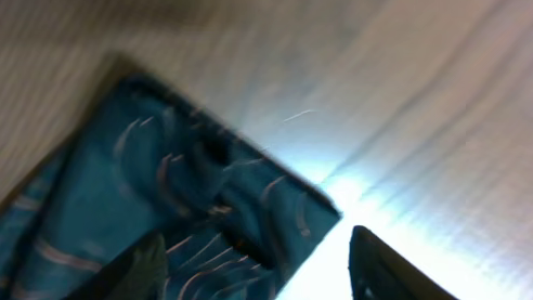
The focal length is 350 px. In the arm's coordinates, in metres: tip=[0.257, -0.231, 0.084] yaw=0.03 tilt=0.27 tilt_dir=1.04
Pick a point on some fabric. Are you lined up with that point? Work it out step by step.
Fabric: at (155, 173)
Going straight down, the gripper lands at: (229, 158)
Offset right in the image ≈ -0.039 m
Offset up in the image ≈ -0.007 m
Image right, in the arm's axes = (cos(yaw), sin(yaw)) = (cos(0.03), sin(0.03)) = (1.000, 0.030)
Image up, in the arm's axes = (-sin(yaw), cos(yaw)) = (-0.030, 1.000)
Move = offset right × image right + offset up × image up = -0.039 × (1.000, 0.030) + (-0.007) × (-0.030, 1.000) = (-0.039, -0.008) m
New position = tip + move = (0.257, -0.231) + (-0.039, -0.008) = (0.218, -0.239) m
Length of the move = √((-0.039)² + (-0.008)²) = 0.040 m
Lined up (within 0.02 m)? 0.040 ≥ 0.02, so no
